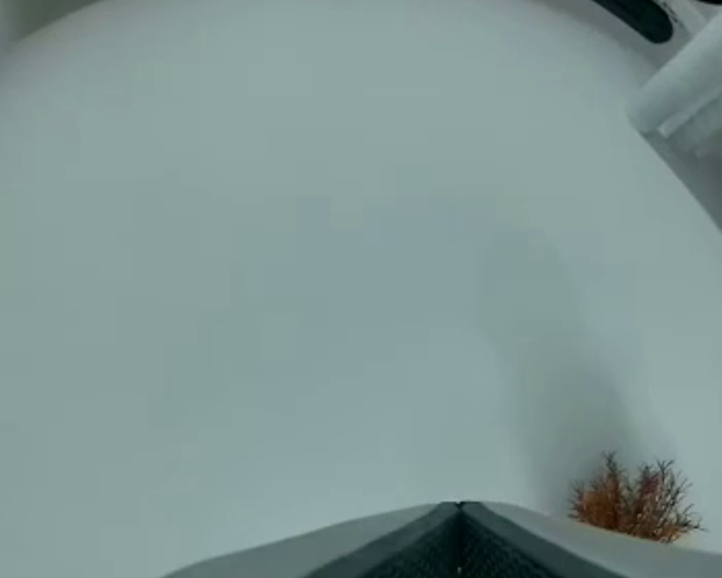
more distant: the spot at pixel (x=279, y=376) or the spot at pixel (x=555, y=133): spot at pixel (x=555, y=133)
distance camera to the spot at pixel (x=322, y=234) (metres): 0.584
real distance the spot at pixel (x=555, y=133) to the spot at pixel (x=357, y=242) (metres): 0.595
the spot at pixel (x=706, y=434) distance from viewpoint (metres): 0.402
